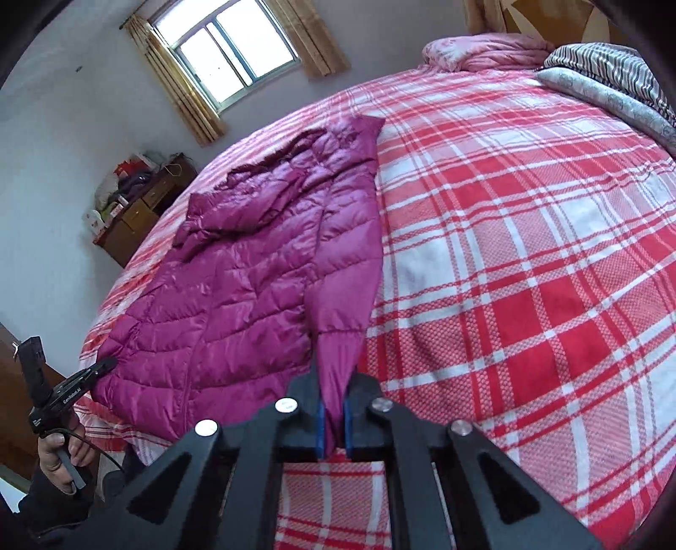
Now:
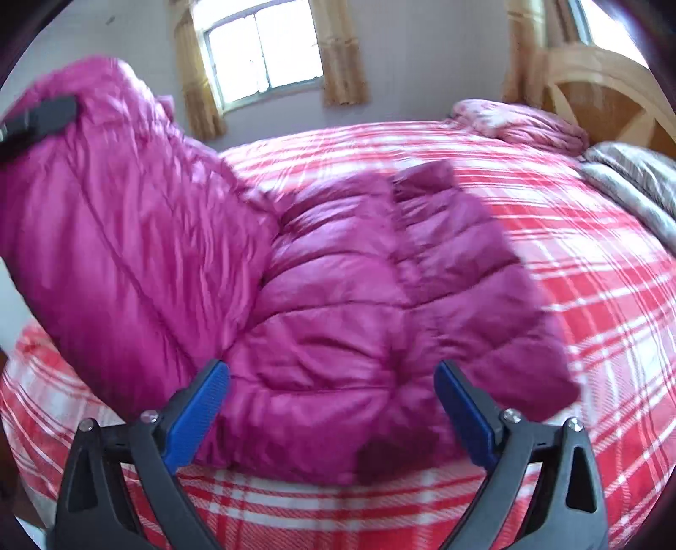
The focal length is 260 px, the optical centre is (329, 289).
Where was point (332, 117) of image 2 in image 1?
[320, 89]
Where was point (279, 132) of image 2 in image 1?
[276, 116]
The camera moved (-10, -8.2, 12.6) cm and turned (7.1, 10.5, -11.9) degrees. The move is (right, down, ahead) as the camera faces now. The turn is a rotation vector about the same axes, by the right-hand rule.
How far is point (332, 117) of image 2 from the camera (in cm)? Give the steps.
Same point in image 1: (320, 89)
Lens distortion: too large to triangulate
Depth by eye ≈ 172.3 cm
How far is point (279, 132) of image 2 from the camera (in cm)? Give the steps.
Same point in image 1: (276, 116)
Lens distortion: too large to triangulate
Depth by eye ≈ 181.3 cm
